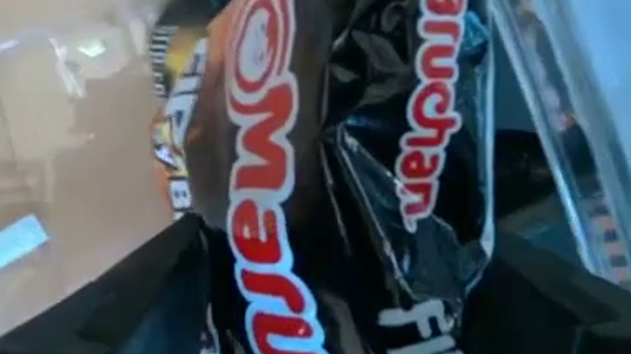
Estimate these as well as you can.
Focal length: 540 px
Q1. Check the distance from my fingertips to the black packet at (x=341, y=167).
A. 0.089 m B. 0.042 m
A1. B.

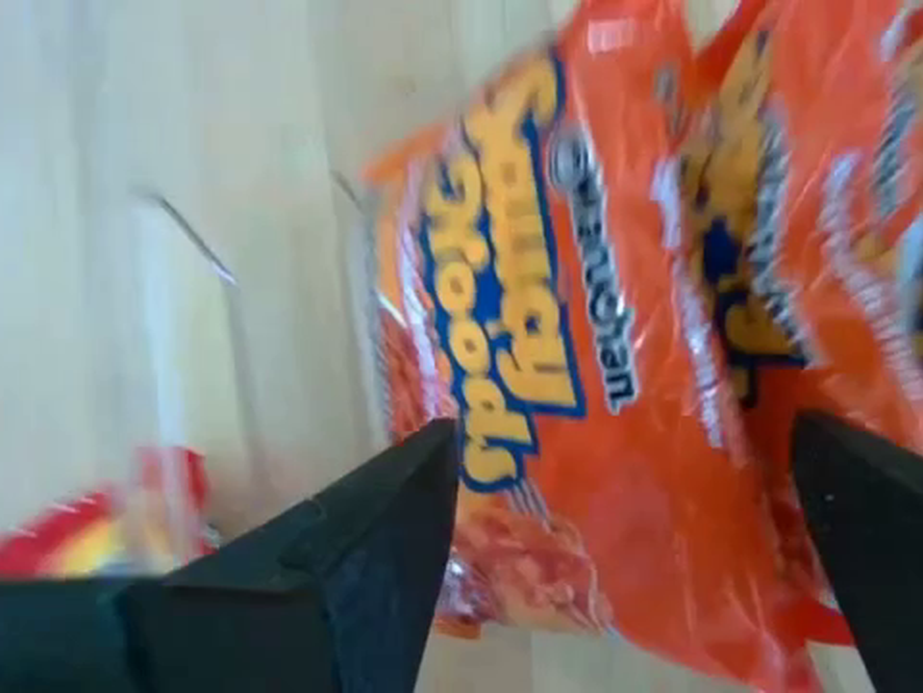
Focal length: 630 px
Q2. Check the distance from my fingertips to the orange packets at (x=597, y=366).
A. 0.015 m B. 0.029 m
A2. A.

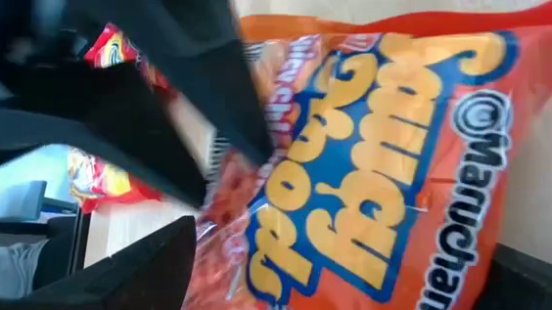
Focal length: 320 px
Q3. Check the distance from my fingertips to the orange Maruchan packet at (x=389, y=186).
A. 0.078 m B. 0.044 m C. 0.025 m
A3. B.

